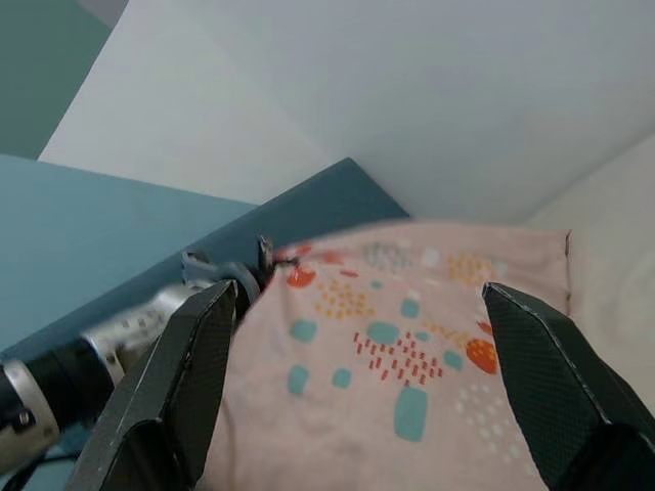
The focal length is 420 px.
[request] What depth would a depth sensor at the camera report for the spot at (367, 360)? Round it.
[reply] roughly 15 inches
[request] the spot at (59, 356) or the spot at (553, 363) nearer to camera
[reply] the spot at (553, 363)
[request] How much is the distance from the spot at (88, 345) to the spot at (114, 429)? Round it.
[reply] roughly 11 inches
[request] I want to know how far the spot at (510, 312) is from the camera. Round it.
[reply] roughly 4 inches
